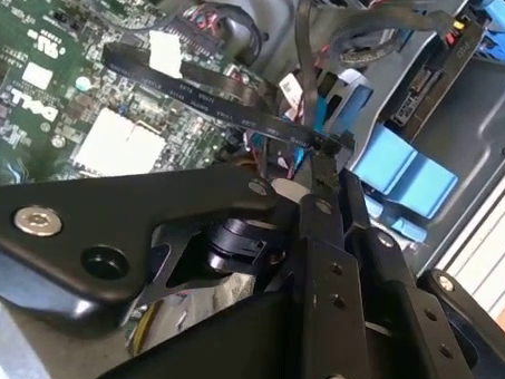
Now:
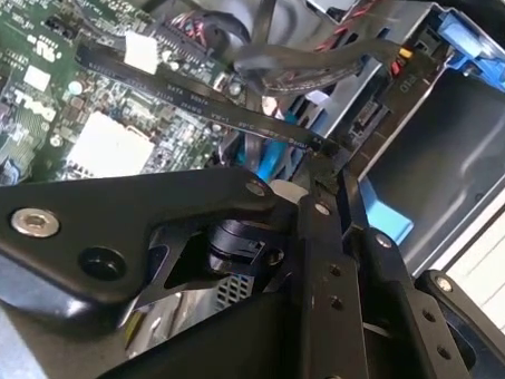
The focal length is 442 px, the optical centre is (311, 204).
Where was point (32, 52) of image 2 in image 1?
[33, 48]
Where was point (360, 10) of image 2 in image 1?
out of view
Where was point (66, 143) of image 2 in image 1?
[69, 143]
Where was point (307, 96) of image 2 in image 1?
[340, 75]
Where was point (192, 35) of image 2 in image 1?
[203, 27]
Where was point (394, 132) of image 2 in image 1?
[442, 95]
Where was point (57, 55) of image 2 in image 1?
[60, 50]
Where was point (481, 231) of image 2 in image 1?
out of view
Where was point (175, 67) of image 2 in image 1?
[185, 59]
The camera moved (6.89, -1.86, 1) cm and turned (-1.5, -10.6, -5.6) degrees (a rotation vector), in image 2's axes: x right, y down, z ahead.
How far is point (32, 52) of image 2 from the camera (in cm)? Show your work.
Same point in image 1: (33, 48)
Lens distortion: small
Without the rotation = (33, 48) rotated by (1.5, 10.6, 5.6) degrees = (149, 29)
Parallax in x = 149 - 32 = 117 px
Pixels from centre = 149 - 311 = -162 px
Depth = (focal length * move right - pixels from centre * move ahead) / parallax = (442 * 6.89 - (-162) * 1) / 117 = (3045.38 - (-162)) / 117 = 3207.38 / 117 = 27.4 cm
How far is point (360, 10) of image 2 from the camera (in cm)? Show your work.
Same point in image 1: out of view, so can't triangulate
Depth by eye ~ 21.2 cm
